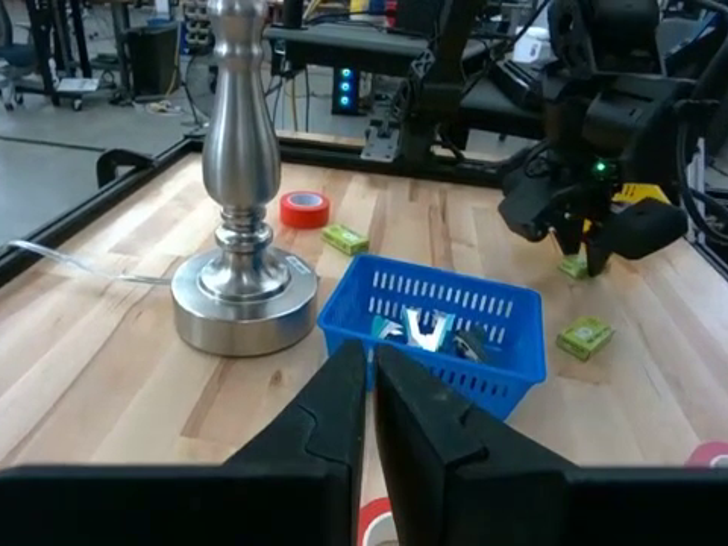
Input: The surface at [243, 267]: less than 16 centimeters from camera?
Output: no
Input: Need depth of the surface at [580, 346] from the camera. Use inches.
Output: It's about 17.1 inches away.
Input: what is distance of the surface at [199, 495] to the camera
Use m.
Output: Approximately 0.034 meters.
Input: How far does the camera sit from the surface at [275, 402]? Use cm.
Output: Around 34.7 centimeters.
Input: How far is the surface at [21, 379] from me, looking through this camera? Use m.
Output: It's about 0.336 meters away.
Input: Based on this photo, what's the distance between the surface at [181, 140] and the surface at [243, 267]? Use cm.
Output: About 47.9 centimeters apart.
